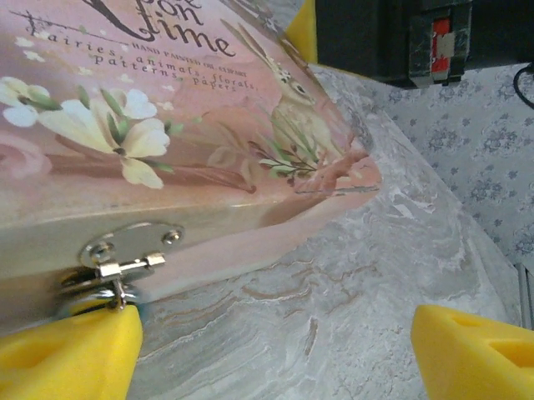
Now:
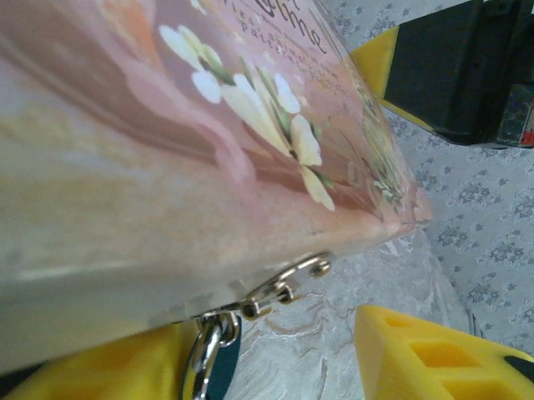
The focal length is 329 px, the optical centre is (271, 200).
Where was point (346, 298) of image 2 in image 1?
[342, 263]
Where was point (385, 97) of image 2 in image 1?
[318, 62]
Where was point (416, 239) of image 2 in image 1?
[440, 199]
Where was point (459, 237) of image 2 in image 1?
[493, 188]
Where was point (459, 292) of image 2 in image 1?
[505, 246]
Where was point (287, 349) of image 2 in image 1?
[268, 311]
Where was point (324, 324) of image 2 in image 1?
[314, 288]
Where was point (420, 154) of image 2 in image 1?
[434, 112]
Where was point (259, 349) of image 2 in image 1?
[235, 313]
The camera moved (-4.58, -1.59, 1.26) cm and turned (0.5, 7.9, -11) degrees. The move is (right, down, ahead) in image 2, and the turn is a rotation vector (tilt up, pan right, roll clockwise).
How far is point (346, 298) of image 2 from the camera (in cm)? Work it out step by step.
Match in image 1: (342, 263)
Lens distortion: small
With the camera's turn undone = (342, 263) rotated by (-0.5, -7.9, 11) degrees = (283, 273)
Shift in x = 283 - 346 = -63 px
Pixels from centre = 283 - 271 = 12 px
Depth = (focal length * move right - pixels from centre * move ahead) / shift = (329 * (-4.58) - 12 * 1.26) / (-63) = (-1506.82 - 15.12) / (-63) = -1521.94 / (-63) = 24.2 cm
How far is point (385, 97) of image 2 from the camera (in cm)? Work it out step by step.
Match in image 1: (318, 62)
Lens distortion: small
With the camera's turn undone = (318, 62) rotated by (-0.5, -7.9, 11) degrees = (297, 74)
Shift in x = 297 - 385 = -88 px
Pixels from centre = 297 - 271 = 26 px
Depth = (focal length * move right - pixels from centre * move ahead) / shift = (329 * (-4.58) - 26 * 1.26) / (-88) = (-1506.82 - 32.76) / (-88) = -1539.58 / (-88) = 17.5 cm
